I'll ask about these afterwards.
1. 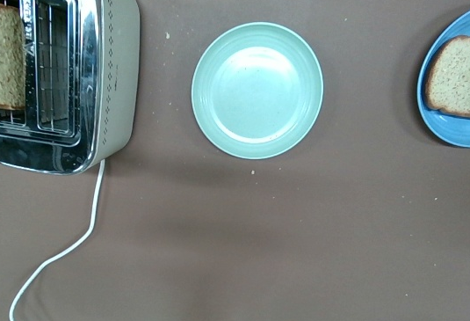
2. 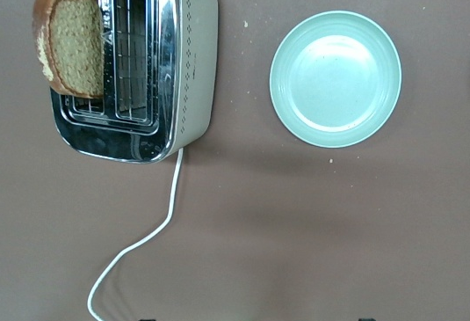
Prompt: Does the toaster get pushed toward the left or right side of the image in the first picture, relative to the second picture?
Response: Left.

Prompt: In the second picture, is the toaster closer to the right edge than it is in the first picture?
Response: Yes.

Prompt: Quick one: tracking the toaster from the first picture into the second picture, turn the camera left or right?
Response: Right.

